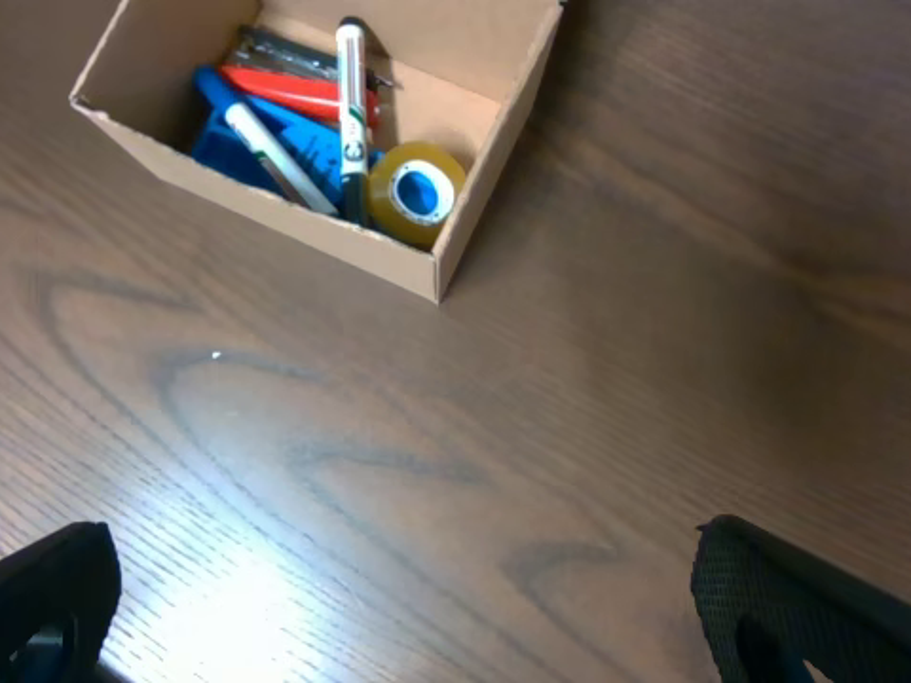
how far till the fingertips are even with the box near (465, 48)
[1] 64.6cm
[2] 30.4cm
[2] 30.4cm
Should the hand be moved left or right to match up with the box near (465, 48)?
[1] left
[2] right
[2] right
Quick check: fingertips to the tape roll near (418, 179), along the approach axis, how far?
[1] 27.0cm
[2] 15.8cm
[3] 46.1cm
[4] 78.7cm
[1] 27.0cm
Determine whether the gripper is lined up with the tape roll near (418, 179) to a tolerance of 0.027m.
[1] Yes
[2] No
[1] Yes
